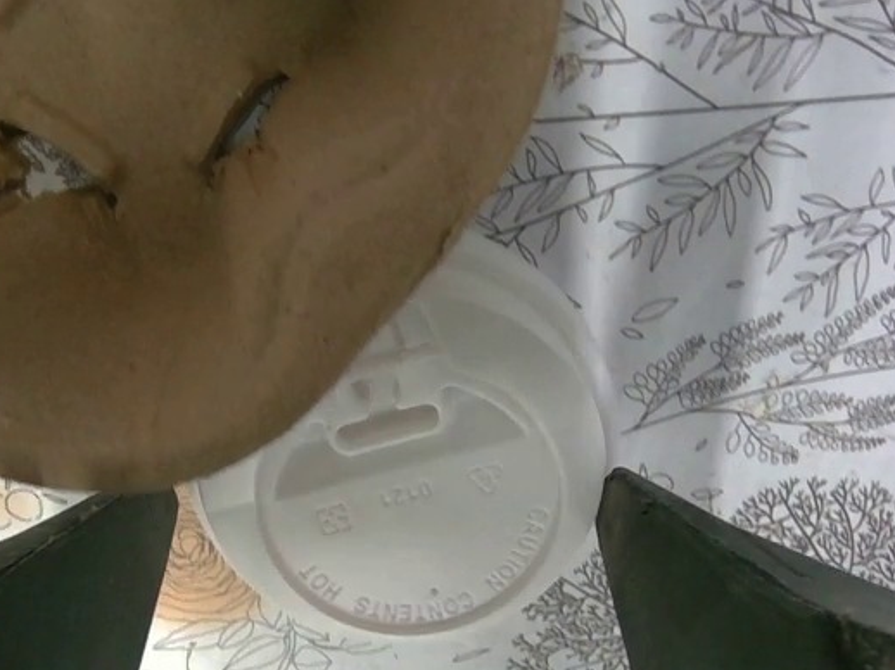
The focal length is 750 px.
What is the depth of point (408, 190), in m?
0.084
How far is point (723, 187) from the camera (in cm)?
14.1
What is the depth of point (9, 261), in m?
0.107
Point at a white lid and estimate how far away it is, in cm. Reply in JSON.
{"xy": [424, 489], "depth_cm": 14.8}
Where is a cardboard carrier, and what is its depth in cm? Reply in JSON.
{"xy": [78, 194], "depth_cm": 12.4}
